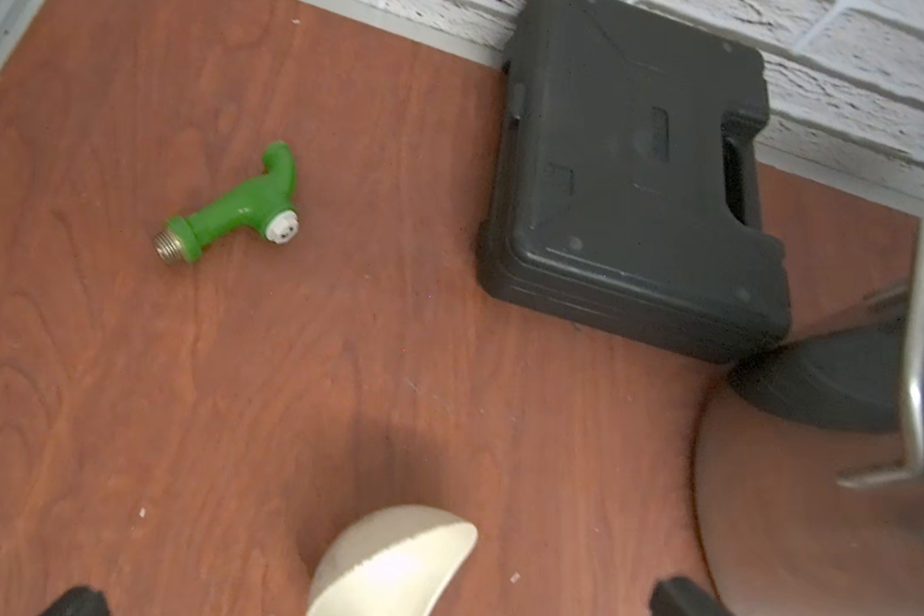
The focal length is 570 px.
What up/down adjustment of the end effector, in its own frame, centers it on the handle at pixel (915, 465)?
down: 73 mm
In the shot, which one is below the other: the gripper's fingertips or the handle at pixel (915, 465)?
the gripper's fingertips
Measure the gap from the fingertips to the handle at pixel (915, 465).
245 mm
